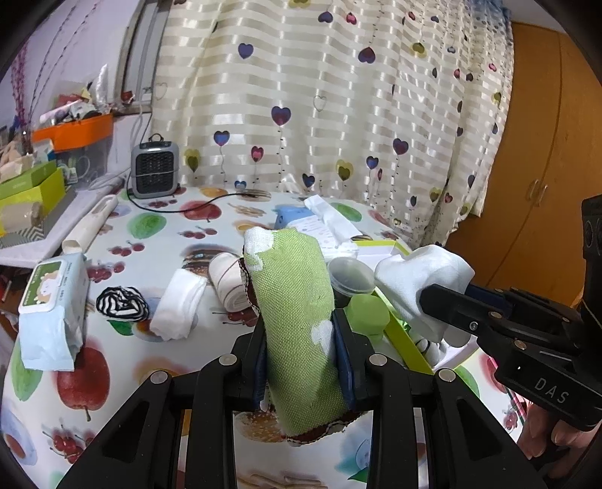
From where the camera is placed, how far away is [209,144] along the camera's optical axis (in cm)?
56.8

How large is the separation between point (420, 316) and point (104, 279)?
379 mm

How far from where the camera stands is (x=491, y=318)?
0.083 m

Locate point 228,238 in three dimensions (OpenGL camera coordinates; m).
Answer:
(-0.128, 0.031, -0.398)

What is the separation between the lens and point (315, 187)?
2.492 ft

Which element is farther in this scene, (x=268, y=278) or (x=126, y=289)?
(x=126, y=289)

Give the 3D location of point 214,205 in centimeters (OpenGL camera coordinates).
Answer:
(-19.3, 11.3, -48.9)

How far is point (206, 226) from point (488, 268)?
43.41 inches

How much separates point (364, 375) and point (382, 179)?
2.864 feet

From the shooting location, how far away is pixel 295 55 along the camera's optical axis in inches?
19.25

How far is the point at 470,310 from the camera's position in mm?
95

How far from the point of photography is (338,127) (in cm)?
65.8

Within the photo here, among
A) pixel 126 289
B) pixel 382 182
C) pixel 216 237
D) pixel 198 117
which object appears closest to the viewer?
pixel 126 289

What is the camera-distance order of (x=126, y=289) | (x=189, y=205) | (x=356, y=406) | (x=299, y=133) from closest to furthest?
(x=356, y=406) → (x=126, y=289) → (x=189, y=205) → (x=299, y=133)

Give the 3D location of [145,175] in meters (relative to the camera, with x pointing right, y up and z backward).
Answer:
(-0.347, 0.179, -0.412)

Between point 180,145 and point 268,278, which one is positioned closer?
point 268,278

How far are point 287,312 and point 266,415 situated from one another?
155 millimetres

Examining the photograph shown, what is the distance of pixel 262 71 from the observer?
1.633 feet

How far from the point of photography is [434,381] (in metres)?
0.063

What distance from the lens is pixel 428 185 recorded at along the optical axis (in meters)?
0.862

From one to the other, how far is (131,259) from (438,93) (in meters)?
1.056

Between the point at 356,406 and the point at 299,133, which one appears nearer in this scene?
the point at 356,406

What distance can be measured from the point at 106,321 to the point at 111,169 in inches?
26.02
